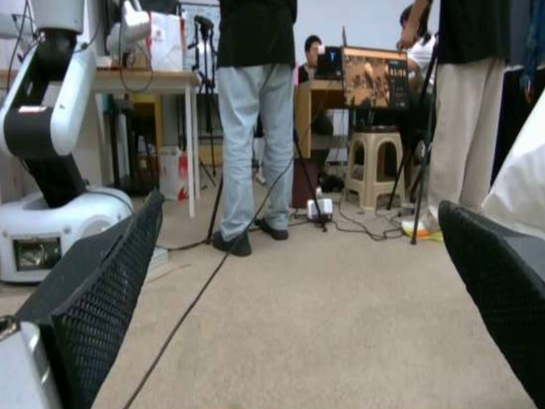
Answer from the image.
Question: What's the range from the camera to the spot at pixel (189,275)?
(A) 1.28 metres
(B) 0.63 metres
Answer: (A) 1.28 metres

Question: Tell me the distance from the viewpoint to the spot at pixel (270,244).
(A) 3.32 metres
(B) 14.73 metres
(C) 1.57 metres
(D) 6.99 metres
Answer: (C) 1.57 metres

Question: Distance of the spot at pixel (244,10) from camera < 0.63 metres?
(A) No
(B) Yes
Answer: (A) No

